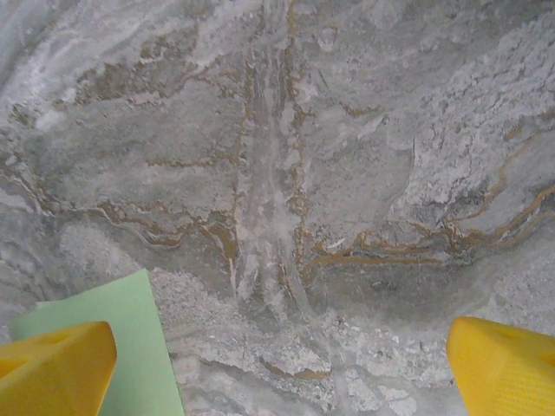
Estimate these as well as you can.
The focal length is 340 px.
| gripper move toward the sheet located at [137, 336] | 9 cm left; 10 cm down; 10 cm forward. |
